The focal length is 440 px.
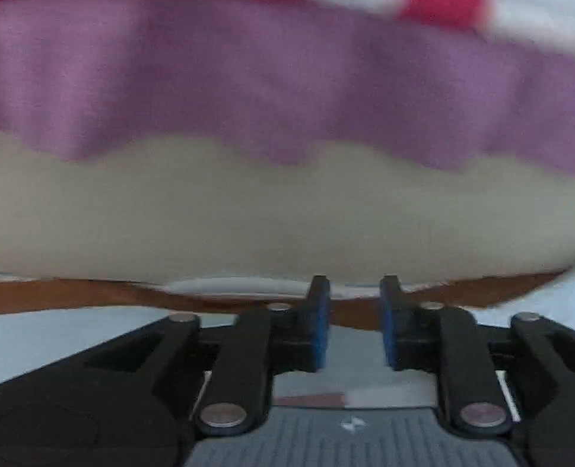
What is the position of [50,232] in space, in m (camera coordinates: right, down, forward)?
(-0.107, 0.002, 0.177)

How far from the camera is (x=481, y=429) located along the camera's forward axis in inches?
2.25

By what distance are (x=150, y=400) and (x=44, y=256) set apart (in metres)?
0.148

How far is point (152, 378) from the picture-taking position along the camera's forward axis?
0.245 ft

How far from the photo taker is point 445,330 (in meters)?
0.091

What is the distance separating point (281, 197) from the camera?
0.178m

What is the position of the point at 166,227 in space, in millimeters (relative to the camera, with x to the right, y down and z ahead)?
(-51, -2, 180)

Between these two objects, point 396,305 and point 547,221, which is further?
point 547,221

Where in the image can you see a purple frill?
[285, 83]

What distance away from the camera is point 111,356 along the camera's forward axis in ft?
0.278

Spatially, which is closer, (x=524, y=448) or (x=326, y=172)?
(x=524, y=448)

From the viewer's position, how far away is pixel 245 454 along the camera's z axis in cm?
5.7

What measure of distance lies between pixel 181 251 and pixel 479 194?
135mm

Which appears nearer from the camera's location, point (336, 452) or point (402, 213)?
point (336, 452)

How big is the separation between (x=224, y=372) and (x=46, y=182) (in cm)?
13.1

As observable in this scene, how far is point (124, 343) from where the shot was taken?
0.291 ft

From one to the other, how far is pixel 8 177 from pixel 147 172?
0.066m

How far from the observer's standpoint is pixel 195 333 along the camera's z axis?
0.097 meters
